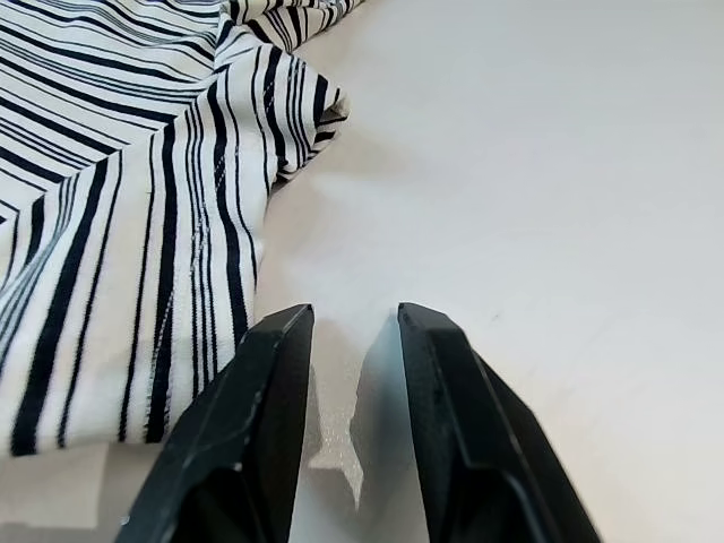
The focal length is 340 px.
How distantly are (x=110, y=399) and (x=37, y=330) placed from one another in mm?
26

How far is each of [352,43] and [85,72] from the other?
12.9 cm

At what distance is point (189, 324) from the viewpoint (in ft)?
0.31

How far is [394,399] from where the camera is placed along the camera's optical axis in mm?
101

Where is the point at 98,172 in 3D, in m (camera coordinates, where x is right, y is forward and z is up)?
(-0.098, 0.128, 0.045)

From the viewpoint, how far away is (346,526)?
8.6 centimetres

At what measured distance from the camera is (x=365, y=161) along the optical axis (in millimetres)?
141

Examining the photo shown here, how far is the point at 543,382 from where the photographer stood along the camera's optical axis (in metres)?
0.10

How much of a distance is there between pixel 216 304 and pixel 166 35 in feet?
0.53

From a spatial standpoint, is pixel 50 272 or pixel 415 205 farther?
pixel 415 205

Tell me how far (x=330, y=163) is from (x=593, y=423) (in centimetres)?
12.6

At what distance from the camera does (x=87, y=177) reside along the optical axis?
12.8 cm

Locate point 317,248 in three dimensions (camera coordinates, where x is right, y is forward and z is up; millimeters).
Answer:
(-16, 123, 16)

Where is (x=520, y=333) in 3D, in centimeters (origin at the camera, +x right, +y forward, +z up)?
(5.1, 10.9, -1.3)

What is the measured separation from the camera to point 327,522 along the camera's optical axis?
3.39 inches

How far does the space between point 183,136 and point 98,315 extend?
0.265 feet

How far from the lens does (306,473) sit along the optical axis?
9.1 cm

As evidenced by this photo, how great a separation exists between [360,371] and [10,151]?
0.17 m

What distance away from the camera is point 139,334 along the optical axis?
9.1 cm

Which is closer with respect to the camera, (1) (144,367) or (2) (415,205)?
(1) (144,367)
